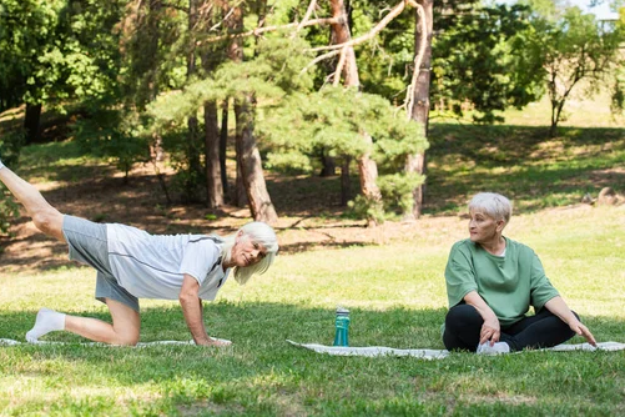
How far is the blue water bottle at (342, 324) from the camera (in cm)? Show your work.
Edges: (343, 308), (340, 346)
Actual span ≈ 30.2 cm
Span in pixels = √((343 - 340)² + (346 - 308)²) = 38 px
Focal length ≈ 870 px
Depth = focal length · actual span / span in pixels = 870 · 30.2 / 38 = 691.4 cm
